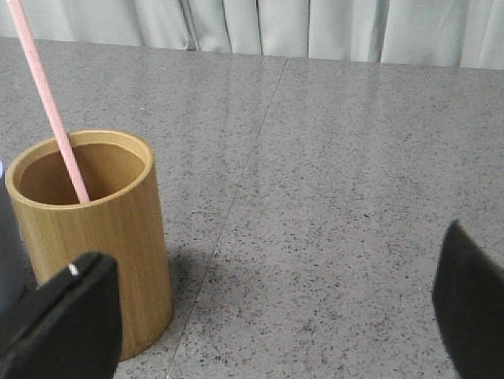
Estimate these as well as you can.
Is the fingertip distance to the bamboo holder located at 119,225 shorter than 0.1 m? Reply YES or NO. NO.
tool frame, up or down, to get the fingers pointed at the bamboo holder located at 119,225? Down.
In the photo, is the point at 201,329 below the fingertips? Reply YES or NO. YES.
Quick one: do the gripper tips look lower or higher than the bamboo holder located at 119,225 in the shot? Lower.
